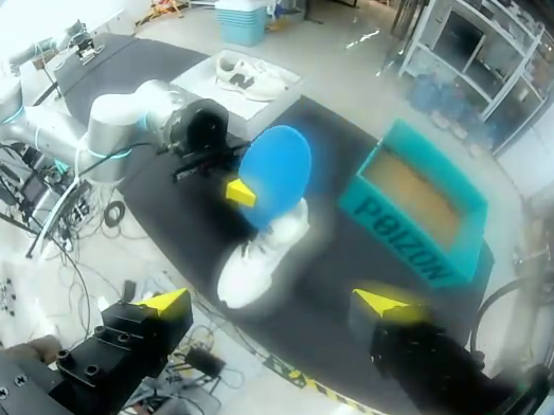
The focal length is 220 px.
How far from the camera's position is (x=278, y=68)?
0.68 metres

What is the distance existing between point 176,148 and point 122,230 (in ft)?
4.49

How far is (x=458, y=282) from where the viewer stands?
40.4 centimetres

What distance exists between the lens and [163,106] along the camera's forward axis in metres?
0.33

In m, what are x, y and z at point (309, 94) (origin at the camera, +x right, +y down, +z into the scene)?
(0.304, -1.042, 1.868)

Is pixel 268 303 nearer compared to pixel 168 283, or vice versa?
pixel 268 303

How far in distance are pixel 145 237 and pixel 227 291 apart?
3.686 feet

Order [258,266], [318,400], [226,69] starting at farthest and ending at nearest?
[318,400] > [226,69] > [258,266]

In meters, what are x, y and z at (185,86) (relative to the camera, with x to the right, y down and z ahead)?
(-0.340, -0.458, 0.703)

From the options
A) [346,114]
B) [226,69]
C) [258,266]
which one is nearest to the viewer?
[258,266]

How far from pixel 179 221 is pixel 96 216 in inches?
53.00

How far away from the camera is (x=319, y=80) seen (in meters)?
1.97

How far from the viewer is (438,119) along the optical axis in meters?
1.76

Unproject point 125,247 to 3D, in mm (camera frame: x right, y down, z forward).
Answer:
(-1021, 263, 1245)

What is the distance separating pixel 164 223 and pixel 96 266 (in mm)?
1218

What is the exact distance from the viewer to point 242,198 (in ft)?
0.95

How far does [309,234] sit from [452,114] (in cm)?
228.3

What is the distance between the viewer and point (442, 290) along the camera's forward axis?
0.51m

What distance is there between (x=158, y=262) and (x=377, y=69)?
299.2cm

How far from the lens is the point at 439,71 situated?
70.11 inches

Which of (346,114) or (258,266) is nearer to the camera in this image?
(258,266)

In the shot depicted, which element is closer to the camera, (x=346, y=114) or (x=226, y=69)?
(x=226, y=69)

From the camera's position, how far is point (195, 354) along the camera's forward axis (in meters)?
0.93
